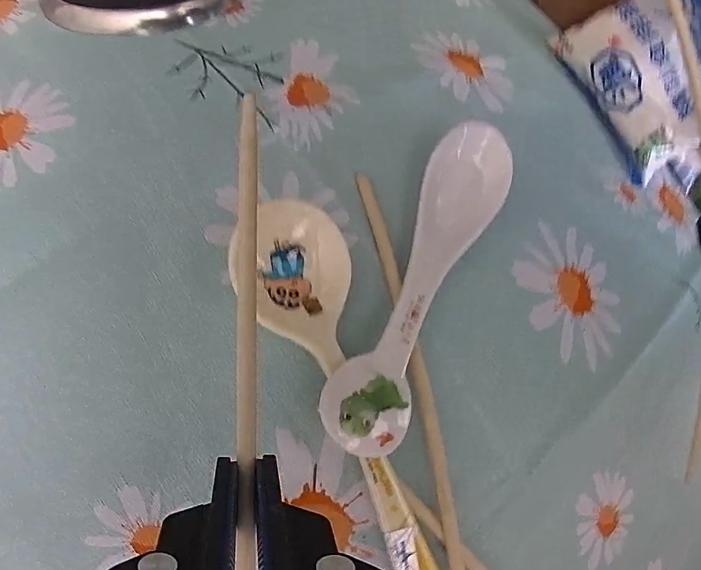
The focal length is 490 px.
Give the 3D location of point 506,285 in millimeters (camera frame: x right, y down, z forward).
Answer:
(66, -1, 200)

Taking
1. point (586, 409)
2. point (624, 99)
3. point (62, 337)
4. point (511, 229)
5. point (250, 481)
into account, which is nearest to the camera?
point (250, 481)

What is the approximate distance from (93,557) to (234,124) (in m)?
0.172

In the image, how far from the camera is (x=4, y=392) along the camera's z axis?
0.425ft

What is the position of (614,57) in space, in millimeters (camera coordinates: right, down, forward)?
(169, -143, 247)

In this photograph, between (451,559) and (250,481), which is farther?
(451,559)

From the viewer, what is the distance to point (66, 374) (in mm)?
139

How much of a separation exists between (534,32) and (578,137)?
93mm

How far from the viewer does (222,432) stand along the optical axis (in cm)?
14.7

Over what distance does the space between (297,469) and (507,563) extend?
9.1 centimetres

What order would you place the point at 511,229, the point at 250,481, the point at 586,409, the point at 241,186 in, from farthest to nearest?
the point at 511,229, the point at 586,409, the point at 241,186, the point at 250,481

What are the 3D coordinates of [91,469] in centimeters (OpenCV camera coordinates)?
(-8.1, 5.8, 13.0)

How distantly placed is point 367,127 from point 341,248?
0.070 m

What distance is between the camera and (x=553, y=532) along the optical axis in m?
0.167

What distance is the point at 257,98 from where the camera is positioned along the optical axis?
20.0cm

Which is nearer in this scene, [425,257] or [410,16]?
[425,257]

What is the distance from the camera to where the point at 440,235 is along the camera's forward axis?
7.33 inches

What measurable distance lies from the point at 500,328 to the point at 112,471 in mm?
153

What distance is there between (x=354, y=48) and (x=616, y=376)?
200mm

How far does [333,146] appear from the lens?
20.0cm

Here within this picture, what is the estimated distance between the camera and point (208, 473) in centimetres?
14.2

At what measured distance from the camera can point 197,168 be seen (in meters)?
0.180
